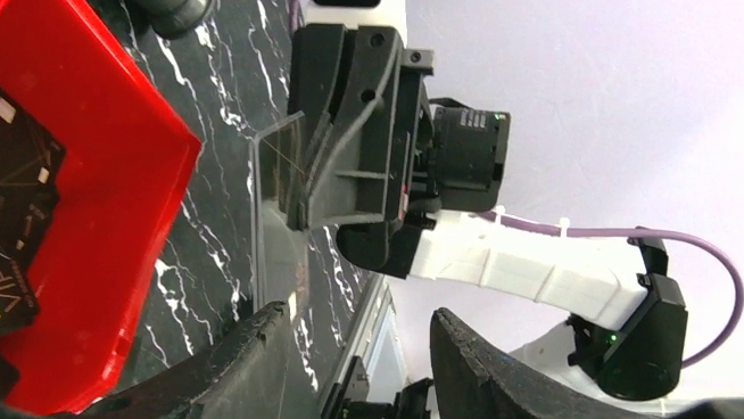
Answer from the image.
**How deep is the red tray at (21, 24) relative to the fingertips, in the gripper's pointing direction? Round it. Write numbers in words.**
Five inches

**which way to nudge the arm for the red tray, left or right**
Left

